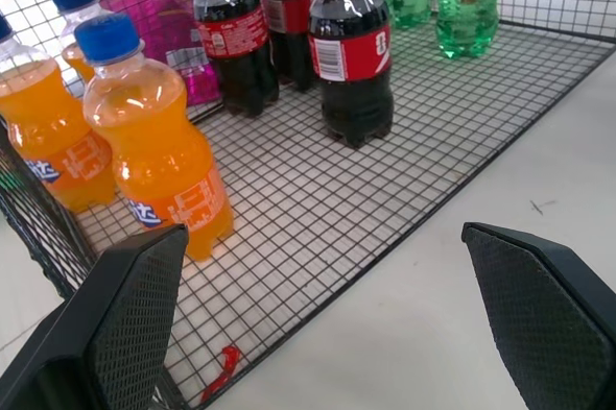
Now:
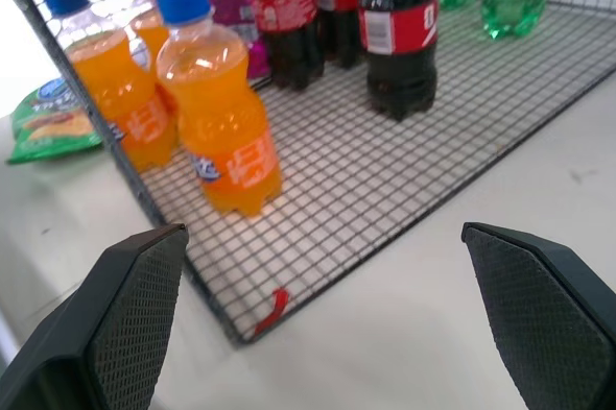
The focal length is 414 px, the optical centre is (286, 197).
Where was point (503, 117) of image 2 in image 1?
[463, 141]
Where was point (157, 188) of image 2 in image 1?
[98, 229]
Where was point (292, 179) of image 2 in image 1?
[246, 215]
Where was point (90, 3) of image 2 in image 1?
[13, 32]
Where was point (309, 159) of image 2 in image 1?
[265, 191]
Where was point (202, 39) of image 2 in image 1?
[131, 76]
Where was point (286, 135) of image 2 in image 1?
[240, 165]
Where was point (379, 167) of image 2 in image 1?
[337, 199]
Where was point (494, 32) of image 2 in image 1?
[450, 53]
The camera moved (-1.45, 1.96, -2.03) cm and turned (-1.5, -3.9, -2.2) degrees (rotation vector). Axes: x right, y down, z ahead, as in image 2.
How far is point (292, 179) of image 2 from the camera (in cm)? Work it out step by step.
Same point in image 1: (246, 215)
Lens distortion: small
Without the rotation = (246, 215) rotated by (1.5, 3.9, 2.2) degrees = (274, 203)
Parallax in y = 203 - 179 = 24 px
Pixels from centre = 203 - 197 = 6 px
Depth = (focal length * move down - pixels from centre * move ahead) / parallax = (414 * 1.96 - 6 * (-2.03)) / 24 = (811.44 - (-12.18)) / 24 = 823.62 / 24 = 34.3 cm
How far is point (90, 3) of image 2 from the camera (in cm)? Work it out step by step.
Same point in image 1: (13, 32)
Lens distortion: small
Without the rotation = (13, 32) rotated by (1.5, 3.9, 2.2) degrees = (55, 17)
Parallax in x = 55 - 90 = -35 px
Pixels from centre = 55 - 286 = -231 px
Depth = (focal length * move right - pixels from centre * move ahead) / parallax = (414 * (-1.45) - (-231) * (-2.03)) / (-35) = (-600.3 - 468.93) / (-35) = -1069.23 / (-35) = 30.5 cm
